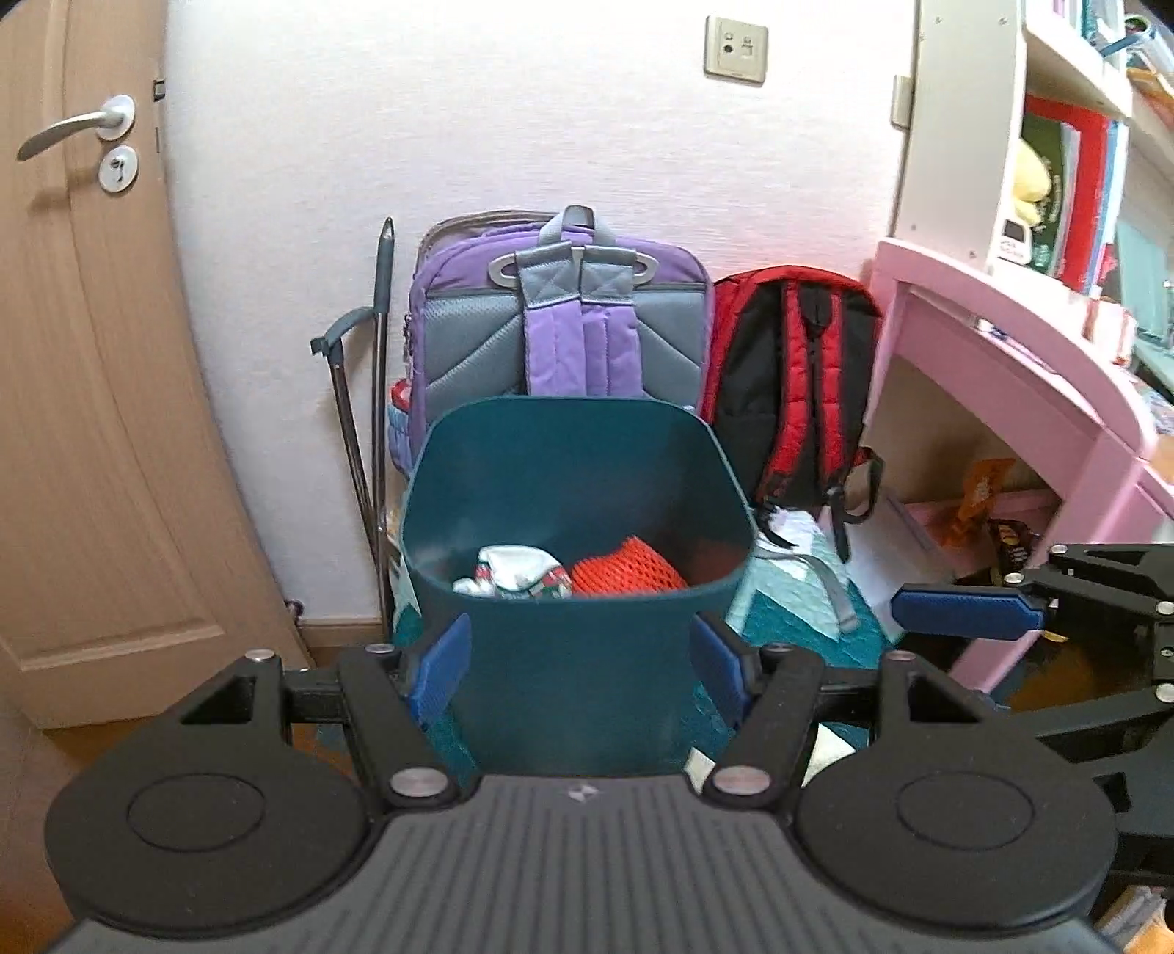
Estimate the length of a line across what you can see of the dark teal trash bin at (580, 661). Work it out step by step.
Physical size ~ 18.3 cm
Opposite edges: (413, 583), (734, 590)
Size in pixels = sqrt((734 - 413)**2 + (590 - 583)**2) = 321 px
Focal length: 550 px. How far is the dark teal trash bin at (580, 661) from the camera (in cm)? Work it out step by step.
Depth = focal length * physical size / size in pixels = 550 * 18.3 / 321 = 31.4 cm
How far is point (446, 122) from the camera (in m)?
0.520
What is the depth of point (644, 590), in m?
0.470
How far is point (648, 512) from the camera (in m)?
0.516
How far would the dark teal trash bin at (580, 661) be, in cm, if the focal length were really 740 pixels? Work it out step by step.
Depth = focal length * physical size / size in pixels = 740 * 18.3 / 321 = 42.2 cm
